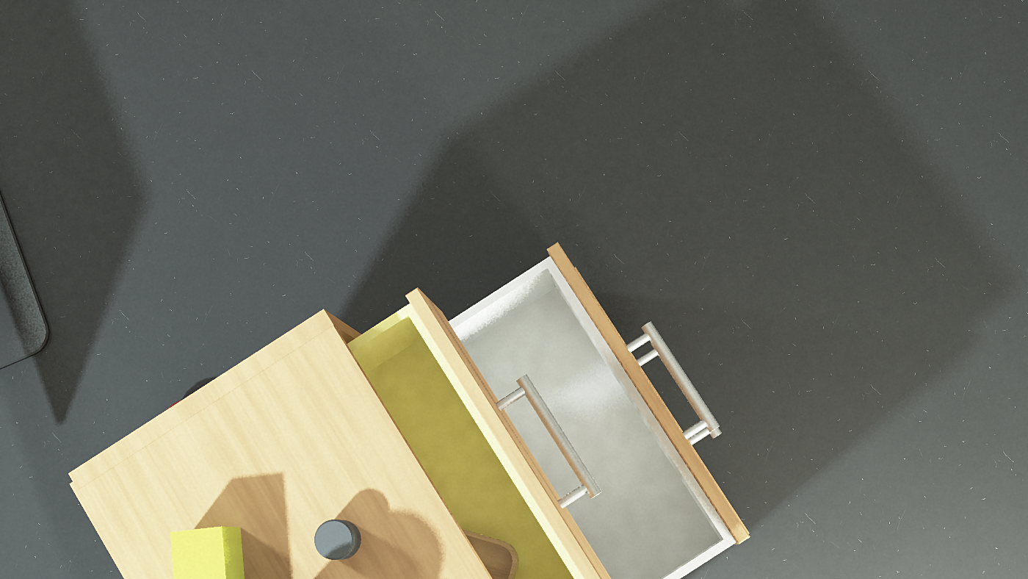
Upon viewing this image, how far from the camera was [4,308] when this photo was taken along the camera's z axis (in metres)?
1.949

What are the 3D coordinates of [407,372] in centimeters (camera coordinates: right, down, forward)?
(-9.5, 7.4, 154.4)

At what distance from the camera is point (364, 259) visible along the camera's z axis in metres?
1.929

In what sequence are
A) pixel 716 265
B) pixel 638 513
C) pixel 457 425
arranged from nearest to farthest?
1. pixel 457 425
2. pixel 638 513
3. pixel 716 265

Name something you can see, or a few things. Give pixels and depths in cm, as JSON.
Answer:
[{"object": "cylinder", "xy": [337, 539], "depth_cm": 132.6}]

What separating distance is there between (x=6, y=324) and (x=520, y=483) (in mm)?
804

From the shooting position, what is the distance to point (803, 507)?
1846mm

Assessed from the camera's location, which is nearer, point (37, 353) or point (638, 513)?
point (638, 513)

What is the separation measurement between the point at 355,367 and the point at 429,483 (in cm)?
11.1

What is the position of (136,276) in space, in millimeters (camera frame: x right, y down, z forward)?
(-427, -15, 1951)

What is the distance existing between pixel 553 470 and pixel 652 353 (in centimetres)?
18.2

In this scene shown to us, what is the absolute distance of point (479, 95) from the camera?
1945mm

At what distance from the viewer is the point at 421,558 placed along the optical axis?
4.436 feet

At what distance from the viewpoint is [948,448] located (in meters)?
1.841

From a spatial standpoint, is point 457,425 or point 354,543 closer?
point 354,543

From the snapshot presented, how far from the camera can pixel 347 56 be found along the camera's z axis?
6.449 ft

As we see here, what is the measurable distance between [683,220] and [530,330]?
28.3cm

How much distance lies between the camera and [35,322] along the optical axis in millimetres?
1943
